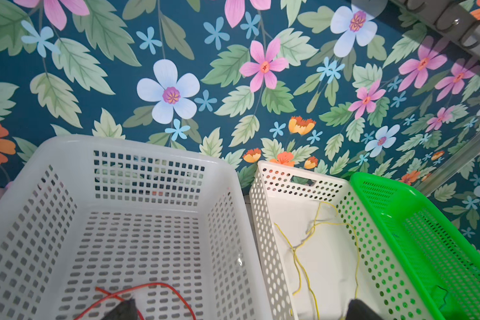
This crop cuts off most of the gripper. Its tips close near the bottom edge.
How far is the white basket located at <57, 151> laterally from where the fingertips are? [metres] Use a full sentence. Answer: The side offset from the fingertips to the white basket located at <57, 151> works out to 0.242 metres to the left.
How far is the white basket located at <57, 151> in front of your fingers, counting only the gripper's forward direction? [metres] Use a full sentence. Answer: The white basket located at <57, 151> lies ahead of the gripper tips, along the gripper axis, by 0.208 metres.
